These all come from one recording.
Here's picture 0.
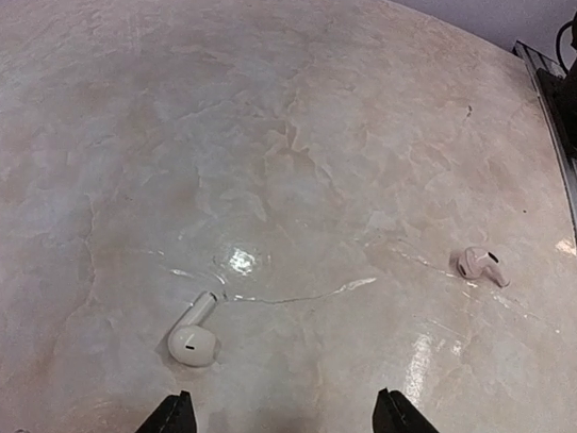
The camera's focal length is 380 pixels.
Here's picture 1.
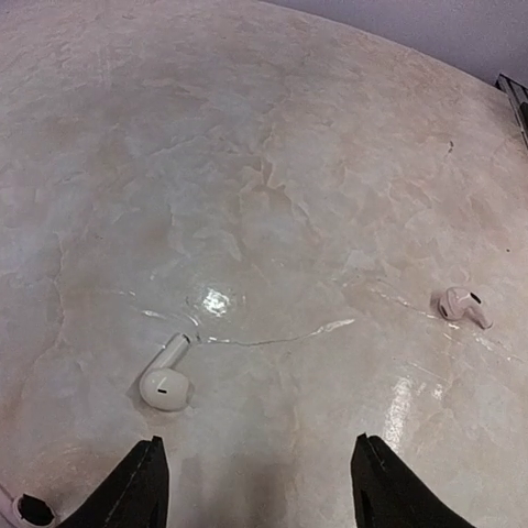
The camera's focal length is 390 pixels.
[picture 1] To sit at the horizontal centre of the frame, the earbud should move right.
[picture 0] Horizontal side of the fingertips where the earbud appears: left
